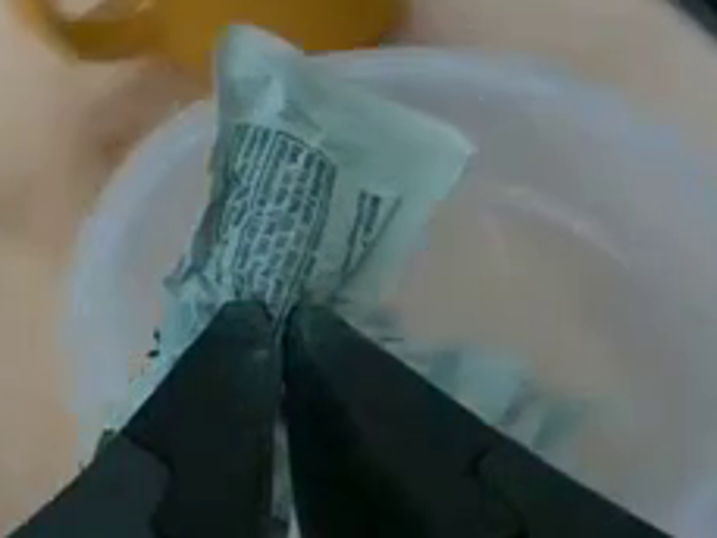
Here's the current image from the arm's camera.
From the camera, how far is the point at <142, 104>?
Approximately 303 mm

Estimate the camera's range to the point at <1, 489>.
Approximately 223 mm

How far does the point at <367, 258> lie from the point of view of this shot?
Approximately 137 mm

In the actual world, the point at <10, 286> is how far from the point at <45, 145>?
Approximately 54 mm

